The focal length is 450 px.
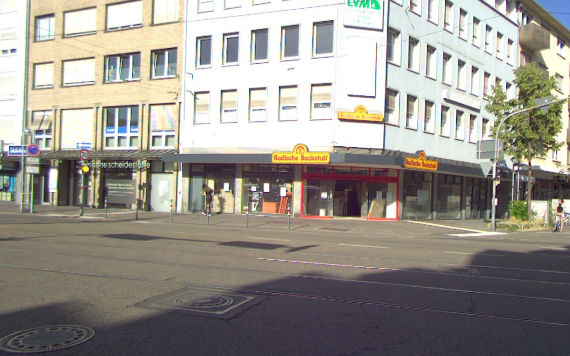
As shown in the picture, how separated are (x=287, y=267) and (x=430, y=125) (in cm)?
2068

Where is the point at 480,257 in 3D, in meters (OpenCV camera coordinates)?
(4.54, 1.75, 10.23)

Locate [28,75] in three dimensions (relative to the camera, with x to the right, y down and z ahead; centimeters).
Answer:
(-1761, -677, 3202)

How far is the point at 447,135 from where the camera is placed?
91.0ft

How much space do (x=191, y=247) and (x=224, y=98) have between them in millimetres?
16297

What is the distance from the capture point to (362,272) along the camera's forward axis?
7821 millimetres

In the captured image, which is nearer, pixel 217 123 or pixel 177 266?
pixel 177 266

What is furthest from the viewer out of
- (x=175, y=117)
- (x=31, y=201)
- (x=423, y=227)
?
(x=31, y=201)

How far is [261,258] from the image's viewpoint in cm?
888

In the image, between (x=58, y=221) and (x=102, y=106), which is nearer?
(x=58, y=221)

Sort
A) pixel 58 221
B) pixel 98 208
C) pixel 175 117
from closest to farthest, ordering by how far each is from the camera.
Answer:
pixel 58 221
pixel 98 208
pixel 175 117

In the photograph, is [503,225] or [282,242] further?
[503,225]

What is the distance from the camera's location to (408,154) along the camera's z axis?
21811mm

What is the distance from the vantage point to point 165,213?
2088cm

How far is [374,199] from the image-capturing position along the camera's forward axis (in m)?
24.4

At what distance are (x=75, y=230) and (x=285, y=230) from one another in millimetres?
6442

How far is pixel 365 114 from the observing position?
890 inches

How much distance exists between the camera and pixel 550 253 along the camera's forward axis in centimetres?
1122

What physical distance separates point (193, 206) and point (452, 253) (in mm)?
17908

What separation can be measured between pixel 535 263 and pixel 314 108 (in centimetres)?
1506

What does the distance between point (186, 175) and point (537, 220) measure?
20.4 m

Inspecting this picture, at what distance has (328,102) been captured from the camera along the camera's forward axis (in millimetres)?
22760

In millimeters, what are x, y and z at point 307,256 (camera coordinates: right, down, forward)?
(481, 1604, 9596)
